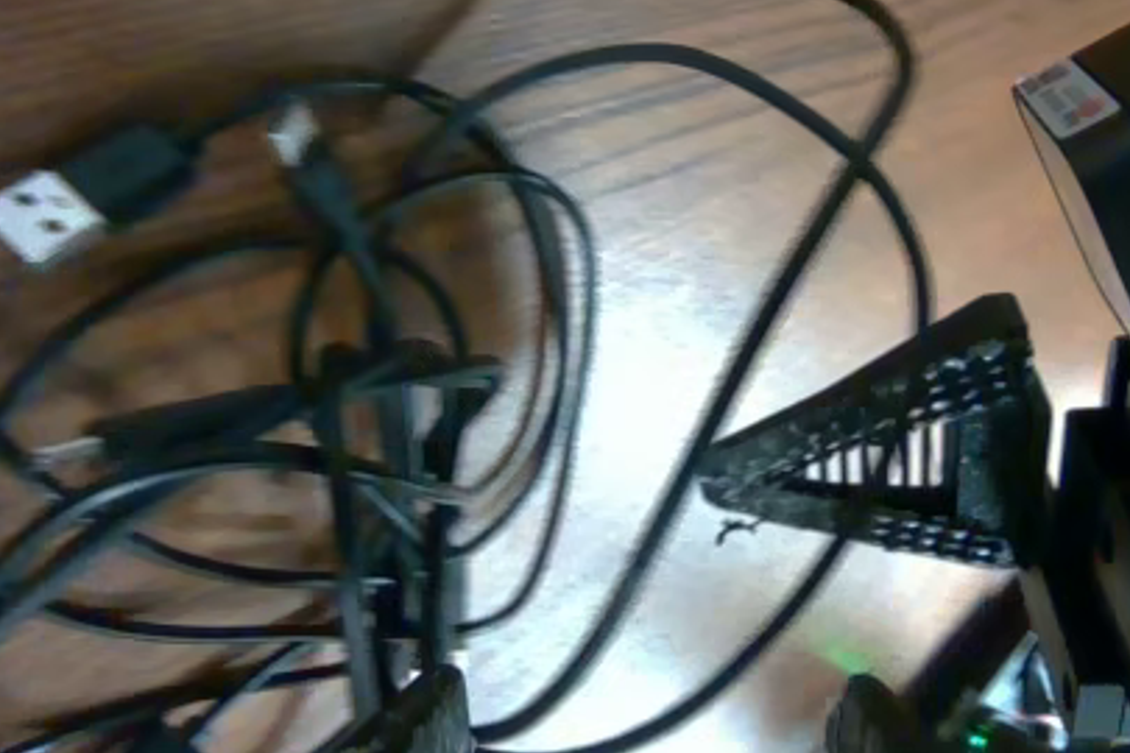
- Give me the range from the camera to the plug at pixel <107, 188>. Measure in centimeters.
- 14.6cm
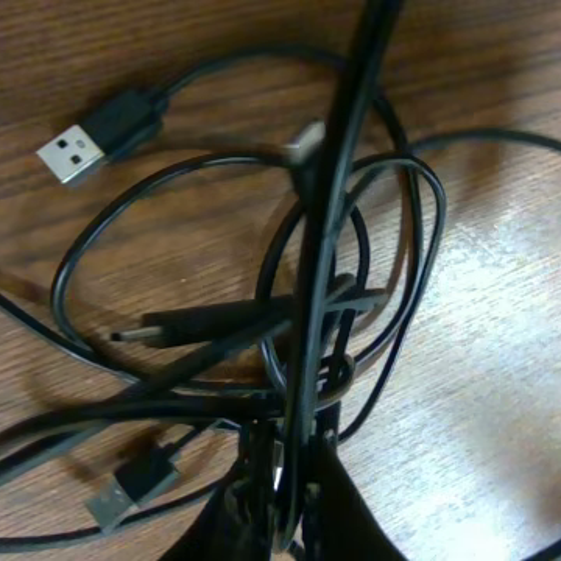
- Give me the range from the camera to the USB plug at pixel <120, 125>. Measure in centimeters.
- 12.8cm
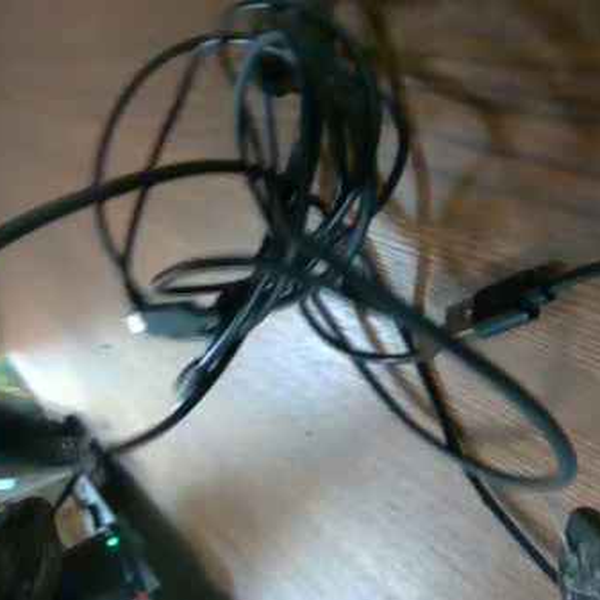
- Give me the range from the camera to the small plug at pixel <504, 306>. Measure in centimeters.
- 16.1cm
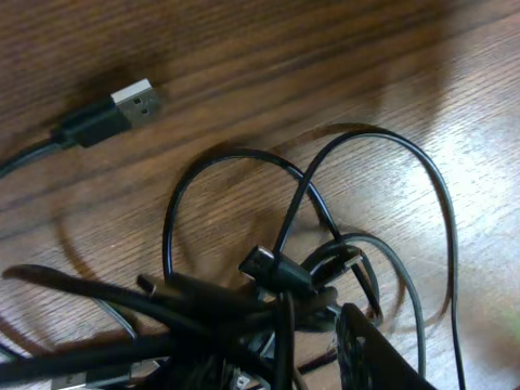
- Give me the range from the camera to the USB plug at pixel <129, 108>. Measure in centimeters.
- 11.3cm
